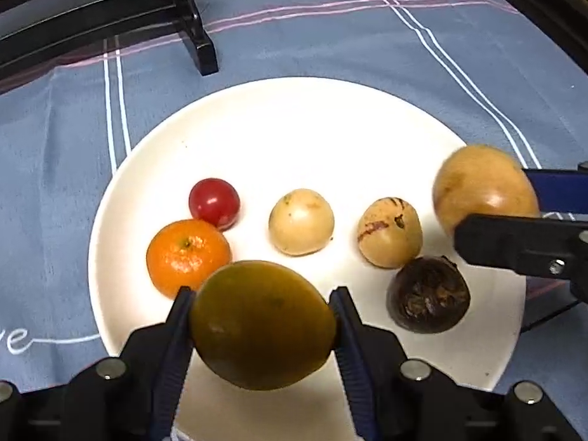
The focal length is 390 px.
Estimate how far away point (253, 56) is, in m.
0.349
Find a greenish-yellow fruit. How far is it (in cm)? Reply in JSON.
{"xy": [262, 325], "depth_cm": 9.2}
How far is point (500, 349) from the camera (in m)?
0.169
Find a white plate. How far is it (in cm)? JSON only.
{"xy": [294, 124], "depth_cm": 27.8}
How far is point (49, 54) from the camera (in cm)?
32.5
